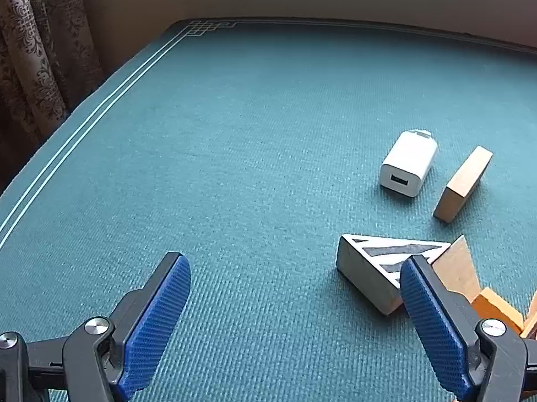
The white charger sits twenty-two centimetres from the camera.
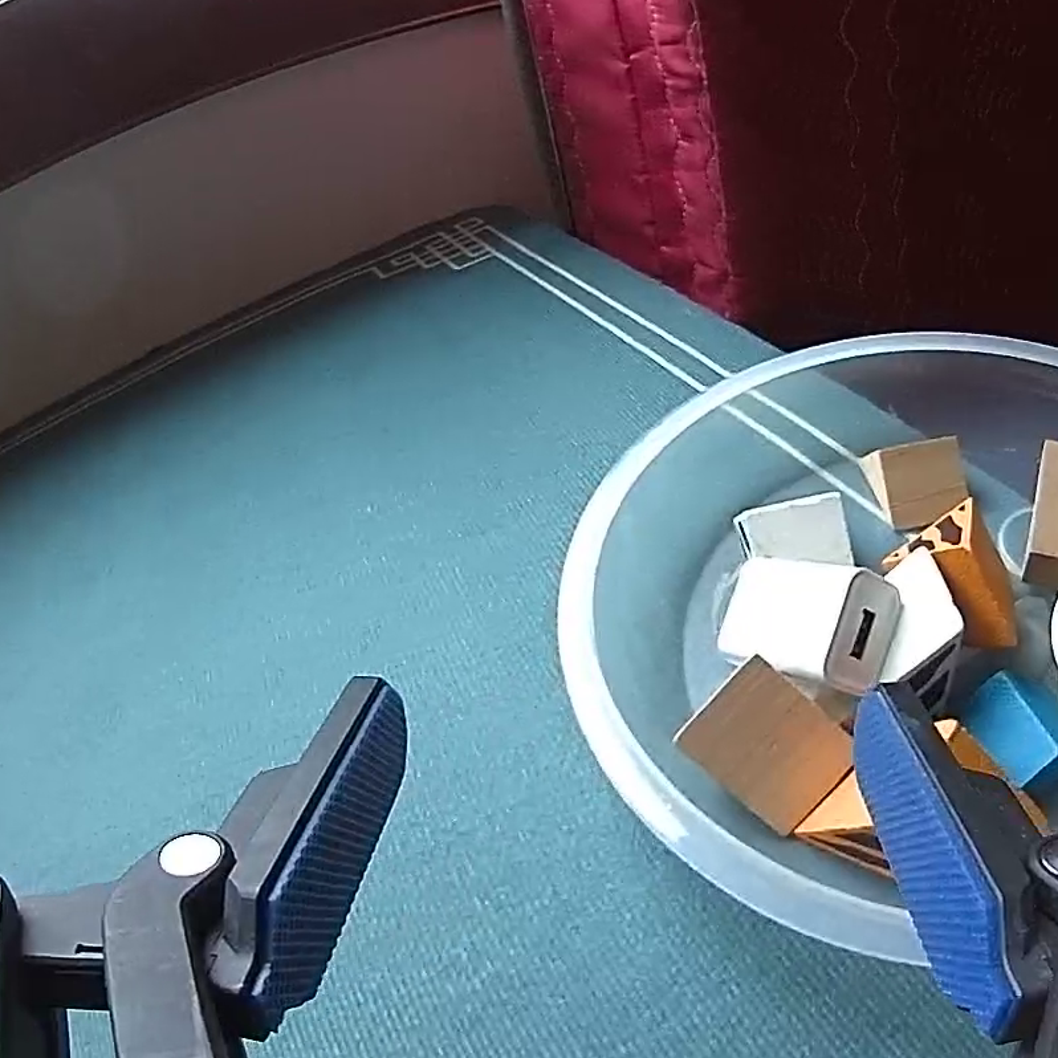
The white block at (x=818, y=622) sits nineteen centimetres from the camera.
